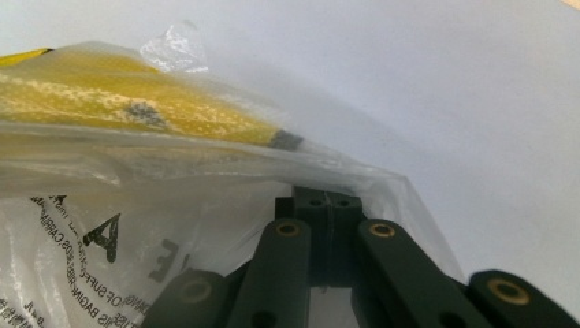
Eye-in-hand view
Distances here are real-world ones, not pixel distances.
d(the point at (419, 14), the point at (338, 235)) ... 0.105 meters
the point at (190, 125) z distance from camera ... 0.132 meters
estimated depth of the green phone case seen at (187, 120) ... Not found
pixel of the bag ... (88, 260)
